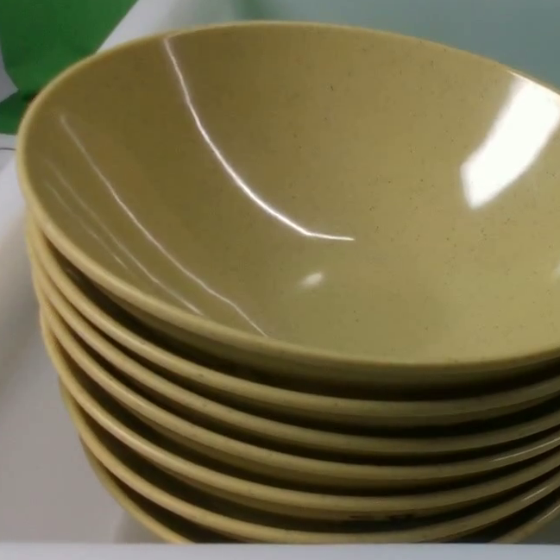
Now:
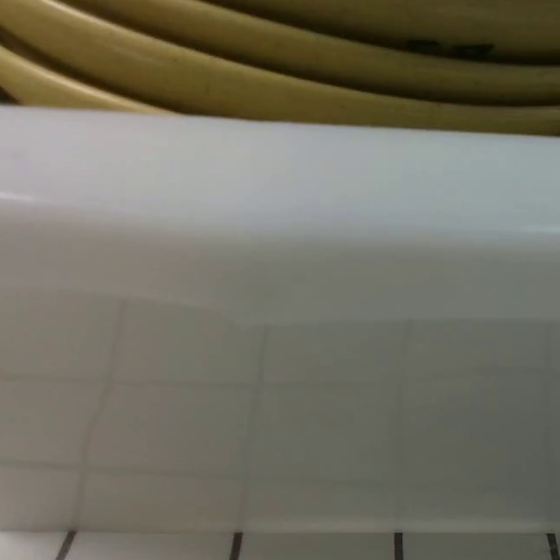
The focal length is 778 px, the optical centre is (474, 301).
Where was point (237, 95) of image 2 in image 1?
[290, 471]
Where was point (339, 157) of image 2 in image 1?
out of view
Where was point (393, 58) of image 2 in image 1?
[407, 445]
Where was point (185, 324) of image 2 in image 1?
out of view
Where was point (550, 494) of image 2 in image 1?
out of view
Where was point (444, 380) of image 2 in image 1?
out of view
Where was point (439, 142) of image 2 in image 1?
[439, 554]
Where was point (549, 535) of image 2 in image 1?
out of view
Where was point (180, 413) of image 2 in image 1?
out of view
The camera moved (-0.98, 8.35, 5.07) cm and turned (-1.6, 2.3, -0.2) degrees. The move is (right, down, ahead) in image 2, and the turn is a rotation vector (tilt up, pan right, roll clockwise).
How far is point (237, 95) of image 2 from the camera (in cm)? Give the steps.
Same point in image 1: (290, 471)
Lens distortion: small
Without the rotation = (290, 471) rotated by (1.6, -2.3, 0.2) degrees = (257, 449)
Parallax in y = 449 - 95 = 354 px
Pixels from centre = 449 - 301 = 148 px
Depth = (focal length * move down - pixels from centre * move ahead) / parallax = (778 * 8.35 - 148 * 5.07) / 354 = (6496.3 - 750.36) / 354 = 5745.94 / 354 = 16.2 cm
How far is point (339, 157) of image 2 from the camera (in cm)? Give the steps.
Same point in image 1: out of view, so can't triangulate
Estimated depth ≈ 13.2 cm
